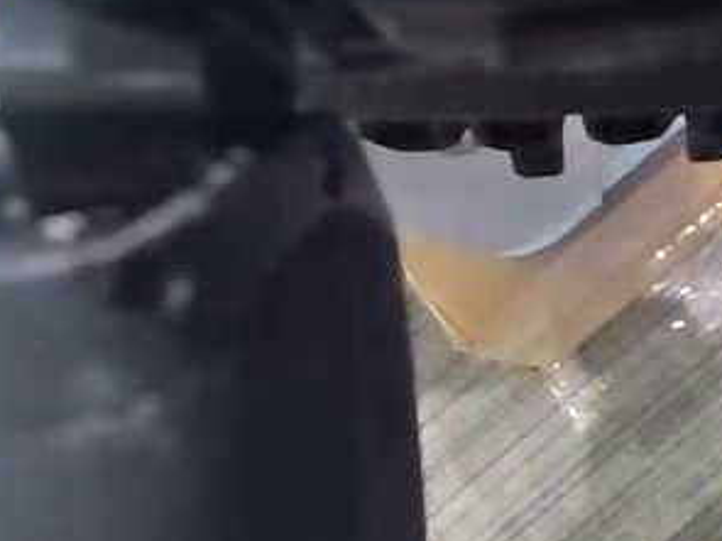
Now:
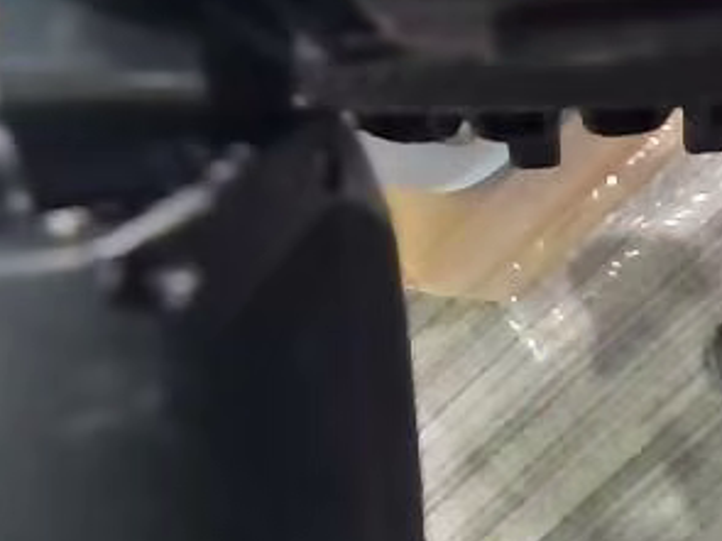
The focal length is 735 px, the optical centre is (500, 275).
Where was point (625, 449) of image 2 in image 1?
[665, 526]
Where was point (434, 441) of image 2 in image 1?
[469, 508]
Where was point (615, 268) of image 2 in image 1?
[659, 339]
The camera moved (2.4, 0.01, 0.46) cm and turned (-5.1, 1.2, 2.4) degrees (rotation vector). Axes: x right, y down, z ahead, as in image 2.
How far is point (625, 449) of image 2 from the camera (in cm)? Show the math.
In image 1: (665, 526)
Lens distortion: small
With the camera's turn undone = (665, 526) rotated by (5.1, -1.2, -2.4) degrees = (654, 447)
Shift in x = 654 - 625 = 29 px
Pixels from centre = 654 - 500 = 154 px
Depth = (focal length * move right - pixels from centre * move ahead) / shift = (735 * 2.4 - 154 * 0.46) / 29 = (1764 - 70.84) / 29 = 1693.16 / 29 = 58.4 cm
